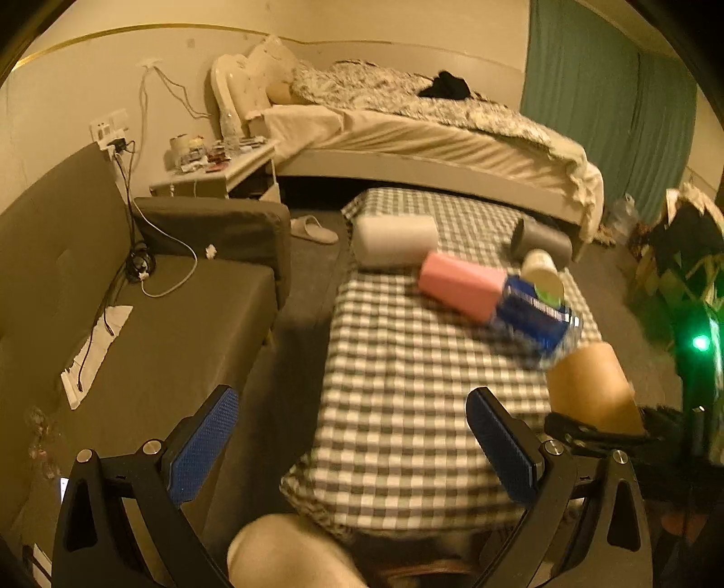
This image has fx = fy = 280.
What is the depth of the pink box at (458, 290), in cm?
31.9
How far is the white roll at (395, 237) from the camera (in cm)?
35.9
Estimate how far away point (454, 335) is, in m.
0.298
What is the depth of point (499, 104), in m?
1.298
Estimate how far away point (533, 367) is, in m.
0.267
